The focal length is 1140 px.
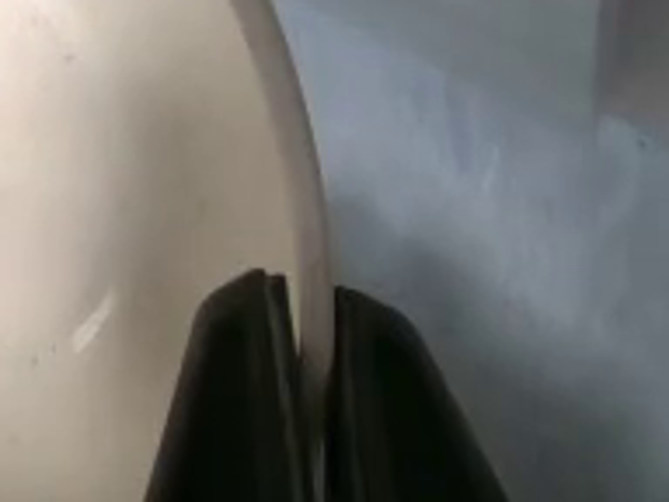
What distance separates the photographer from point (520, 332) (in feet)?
2.083

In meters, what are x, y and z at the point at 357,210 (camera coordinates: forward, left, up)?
(0.673, -0.012, 0.022)

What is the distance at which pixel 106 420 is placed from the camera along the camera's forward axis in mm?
187

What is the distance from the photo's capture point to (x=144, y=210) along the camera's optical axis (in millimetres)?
174

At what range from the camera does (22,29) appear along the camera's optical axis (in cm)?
17.7

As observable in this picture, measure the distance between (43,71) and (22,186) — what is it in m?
0.021

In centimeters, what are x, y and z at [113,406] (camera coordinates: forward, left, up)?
(18.6, 3.6, -2.6)

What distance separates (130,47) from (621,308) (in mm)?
493

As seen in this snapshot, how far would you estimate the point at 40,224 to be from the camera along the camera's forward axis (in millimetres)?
189

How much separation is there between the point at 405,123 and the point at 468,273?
0.093m

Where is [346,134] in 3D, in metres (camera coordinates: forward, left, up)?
(0.676, -0.006, 0.066)

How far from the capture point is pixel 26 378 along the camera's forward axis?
19.5 centimetres

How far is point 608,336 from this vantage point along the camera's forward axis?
621 millimetres

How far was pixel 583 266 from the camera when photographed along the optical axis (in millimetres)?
629

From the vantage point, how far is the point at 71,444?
0.189 m
